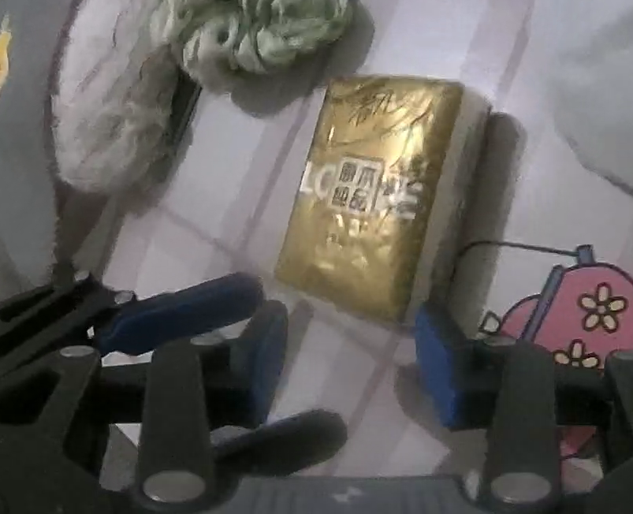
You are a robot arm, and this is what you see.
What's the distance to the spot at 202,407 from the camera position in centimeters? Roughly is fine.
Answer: 8cm.
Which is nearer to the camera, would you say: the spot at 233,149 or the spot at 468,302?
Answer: The spot at 468,302.
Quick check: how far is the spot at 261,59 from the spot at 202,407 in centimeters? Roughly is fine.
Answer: 17cm.
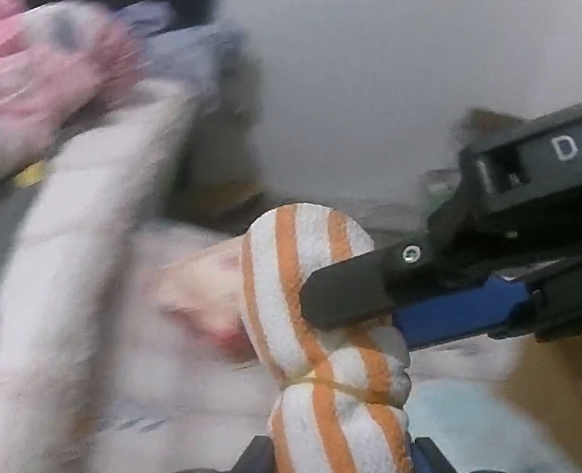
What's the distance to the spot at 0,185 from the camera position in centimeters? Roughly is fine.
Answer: 66cm.
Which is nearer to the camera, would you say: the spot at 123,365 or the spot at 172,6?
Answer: The spot at 123,365.
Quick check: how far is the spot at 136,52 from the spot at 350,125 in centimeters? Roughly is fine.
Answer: 106cm.
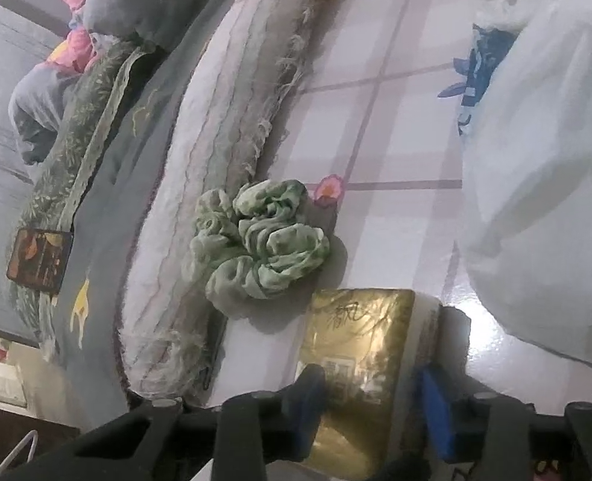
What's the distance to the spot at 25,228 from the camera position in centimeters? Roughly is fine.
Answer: 57cm.
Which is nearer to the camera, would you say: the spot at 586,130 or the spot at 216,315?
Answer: The spot at 586,130.
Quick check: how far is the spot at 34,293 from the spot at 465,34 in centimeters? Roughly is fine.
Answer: 57cm.
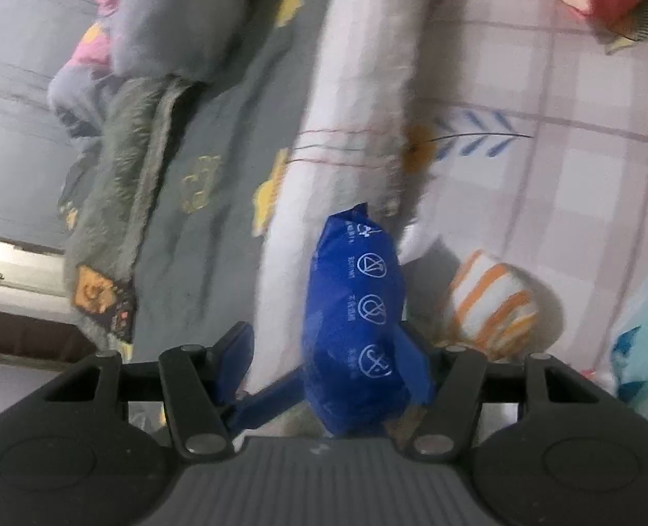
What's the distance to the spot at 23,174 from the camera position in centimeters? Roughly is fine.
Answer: 185cm.
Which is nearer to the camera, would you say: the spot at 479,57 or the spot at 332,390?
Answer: The spot at 332,390.
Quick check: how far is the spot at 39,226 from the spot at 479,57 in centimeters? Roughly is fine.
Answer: 266cm.
